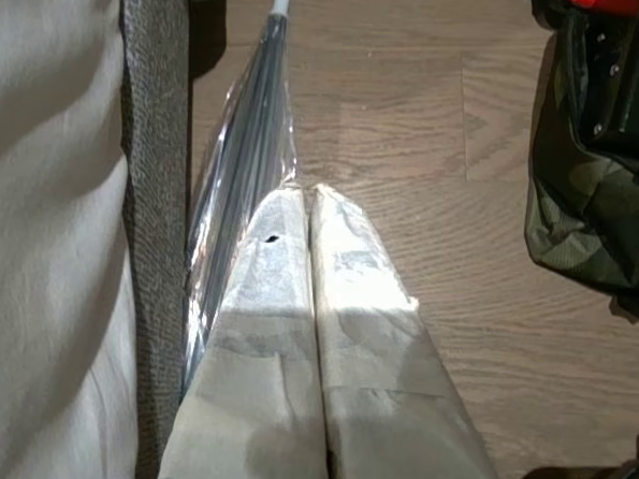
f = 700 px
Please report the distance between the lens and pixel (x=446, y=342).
65.7 centimetres.
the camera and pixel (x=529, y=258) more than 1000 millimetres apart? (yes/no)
No.
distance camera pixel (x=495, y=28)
71.8 centimetres.
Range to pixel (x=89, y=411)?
25.2 centimetres.
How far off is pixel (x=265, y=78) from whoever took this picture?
67.5 centimetres.
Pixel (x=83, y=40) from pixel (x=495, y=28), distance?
54.8 centimetres.
